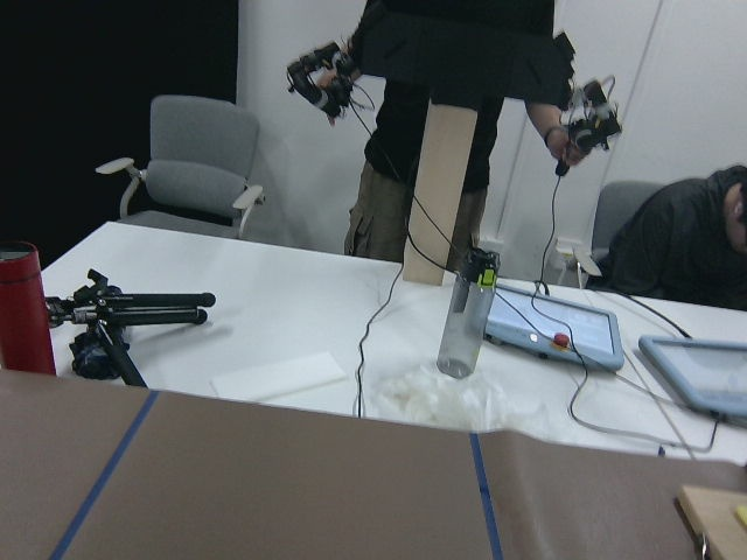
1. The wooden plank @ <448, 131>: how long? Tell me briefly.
About 15 in, I think.
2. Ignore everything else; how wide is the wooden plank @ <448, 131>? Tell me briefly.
Around 4 in, I'd say.
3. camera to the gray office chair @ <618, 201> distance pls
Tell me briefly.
76 in, roughly.
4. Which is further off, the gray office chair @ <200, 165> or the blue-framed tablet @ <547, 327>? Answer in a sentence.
The gray office chair is farther.
